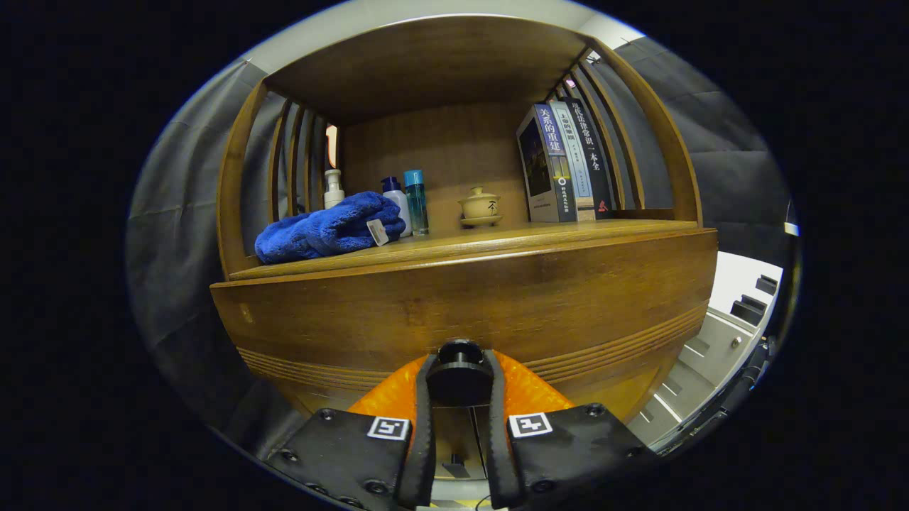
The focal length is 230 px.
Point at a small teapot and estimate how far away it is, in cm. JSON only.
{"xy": [481, 204], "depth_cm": 42.8}
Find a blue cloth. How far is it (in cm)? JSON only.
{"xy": [323, 233], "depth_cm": 20.1}
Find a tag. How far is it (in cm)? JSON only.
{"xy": [377, 229], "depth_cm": 28.9}
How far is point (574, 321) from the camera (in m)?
0.16
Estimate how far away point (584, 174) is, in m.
0.32
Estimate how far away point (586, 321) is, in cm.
16.2
